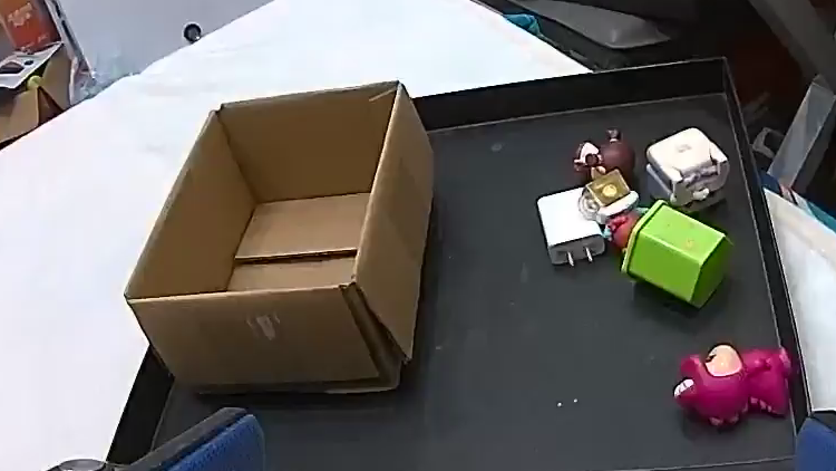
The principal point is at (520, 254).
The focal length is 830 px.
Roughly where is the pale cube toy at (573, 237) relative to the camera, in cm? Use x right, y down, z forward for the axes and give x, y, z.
3.0, 1.2, 52.2
